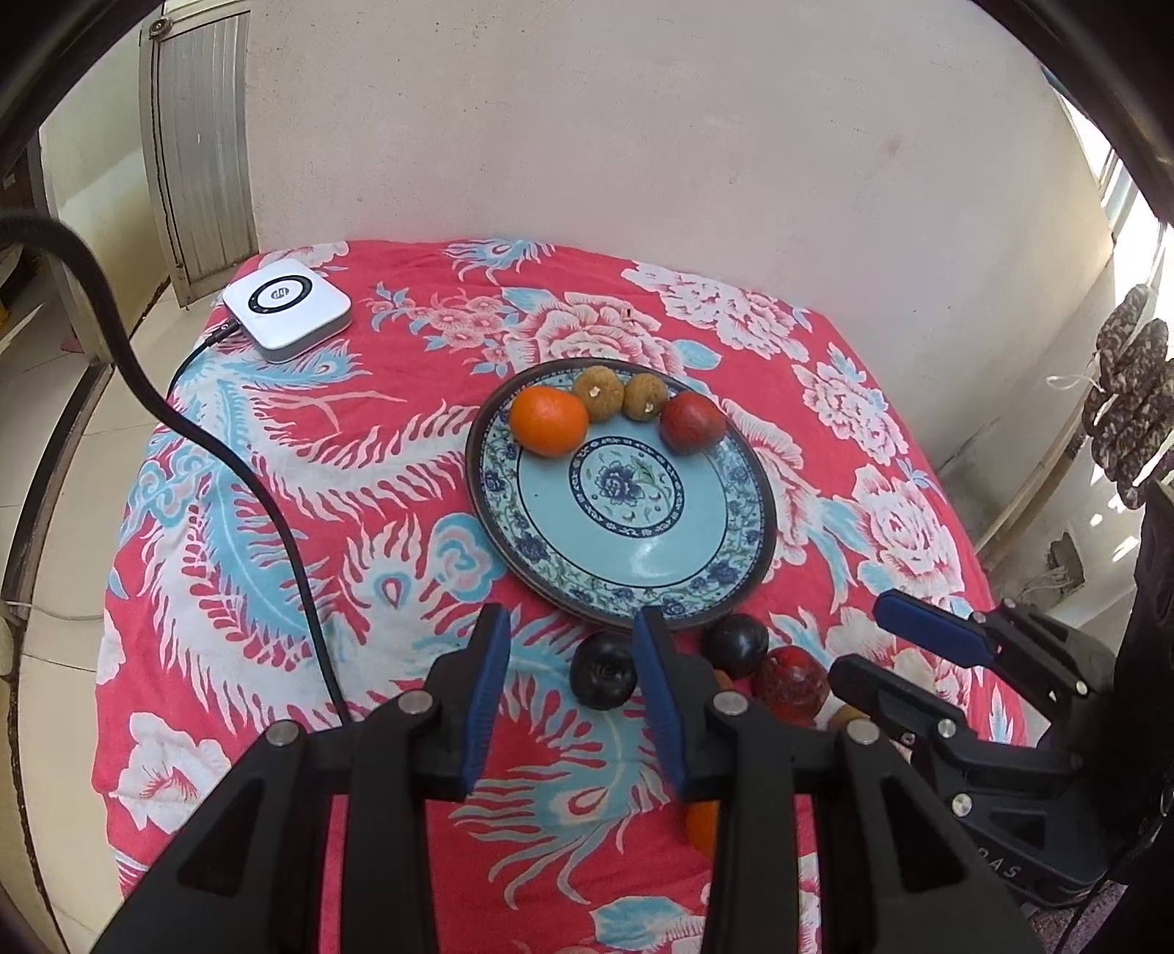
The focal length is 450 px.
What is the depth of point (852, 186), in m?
0.279
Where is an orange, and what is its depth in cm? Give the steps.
Position in the image: (548, 419)
Edges: (510, 410), (586, 433)
Size in pixels = sqrt((586 - 510)^2 + (433 - 410)^2) = 79 px
Real size ≈ 3.4 cm
Depth = focal length * real size / size in pixels = 450 * 3.4 / 79 = 19.4 cm
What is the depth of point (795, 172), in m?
0.272
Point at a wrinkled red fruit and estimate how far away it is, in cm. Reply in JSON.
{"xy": [789, 680], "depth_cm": 14.8}
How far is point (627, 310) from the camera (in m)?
0.294
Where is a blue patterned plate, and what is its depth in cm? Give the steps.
Position in the image: (613, 528)
Edges: (482, 406), (752, 587)
Size in pixels = sqrt((752 - 482)^2 + (587 - 406)^2) = 325 px
Real size ≈ 14.5 cm
Depth = focal length * real size / size in pixels = 450 * 14.5 / 325 = 20.1 cm
